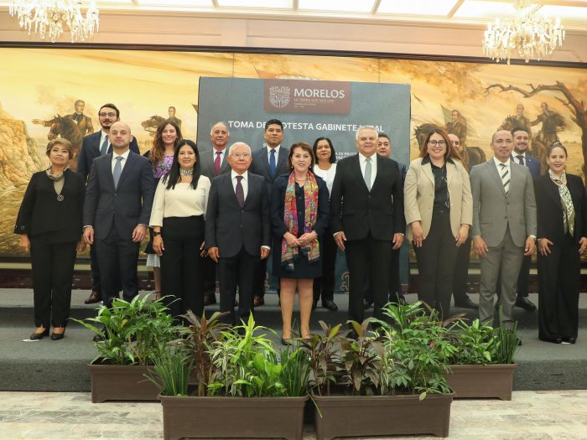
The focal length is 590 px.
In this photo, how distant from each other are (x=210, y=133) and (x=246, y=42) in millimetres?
2703

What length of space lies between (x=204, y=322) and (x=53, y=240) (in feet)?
5.52

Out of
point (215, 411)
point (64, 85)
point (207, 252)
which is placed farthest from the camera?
point (64, 85)

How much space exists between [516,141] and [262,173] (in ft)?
7.57

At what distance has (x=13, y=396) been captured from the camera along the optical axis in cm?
341

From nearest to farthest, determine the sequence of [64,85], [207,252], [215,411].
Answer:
[215,411] → [207,252] → [64,85]

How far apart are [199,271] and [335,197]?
3.51ft

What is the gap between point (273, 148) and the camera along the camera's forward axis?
470 centimetres

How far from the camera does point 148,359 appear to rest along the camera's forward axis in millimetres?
3274

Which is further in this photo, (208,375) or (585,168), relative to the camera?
(585,168)

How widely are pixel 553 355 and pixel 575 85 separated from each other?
5.17 meters

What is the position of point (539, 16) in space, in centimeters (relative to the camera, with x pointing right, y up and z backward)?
(260, 215, -617)

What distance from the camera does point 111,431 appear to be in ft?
9.19

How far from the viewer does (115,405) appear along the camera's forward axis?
3.21 meters

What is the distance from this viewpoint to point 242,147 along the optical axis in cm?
405

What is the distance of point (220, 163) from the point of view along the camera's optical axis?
465 cm

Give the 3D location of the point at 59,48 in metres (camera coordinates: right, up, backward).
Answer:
(-2.91, 2.14, -7.34)

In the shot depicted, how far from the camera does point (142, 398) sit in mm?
3264

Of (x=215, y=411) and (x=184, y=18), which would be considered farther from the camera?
(x=184, y=18)

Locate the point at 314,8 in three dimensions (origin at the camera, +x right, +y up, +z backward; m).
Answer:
(0.27, 2.63, -7.32)

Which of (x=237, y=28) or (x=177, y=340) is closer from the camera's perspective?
(x=177, y=340)

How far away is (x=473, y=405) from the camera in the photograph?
3299 millimetres

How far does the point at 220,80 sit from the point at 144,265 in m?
2.94
